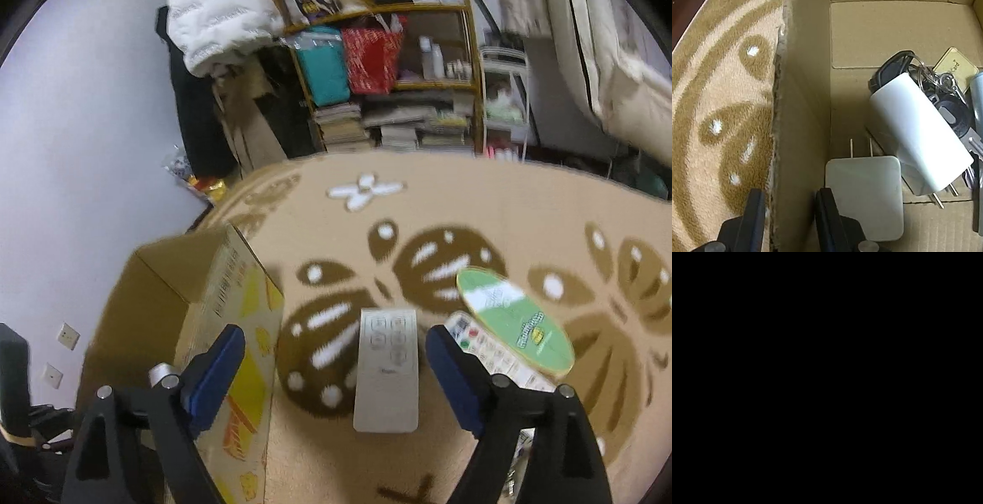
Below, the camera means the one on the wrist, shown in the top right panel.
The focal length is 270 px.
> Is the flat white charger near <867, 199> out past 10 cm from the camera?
Yes
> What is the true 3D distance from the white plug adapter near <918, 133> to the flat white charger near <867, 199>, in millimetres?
Somewhere around 47 mm.
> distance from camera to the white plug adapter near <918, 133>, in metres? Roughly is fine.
About 0.13 m from the camera.
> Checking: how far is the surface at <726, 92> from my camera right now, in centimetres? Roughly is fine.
22 cm, roughly.
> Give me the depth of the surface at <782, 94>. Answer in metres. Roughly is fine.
Somewhere near 0.08 m.
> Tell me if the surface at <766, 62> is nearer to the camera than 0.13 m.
No
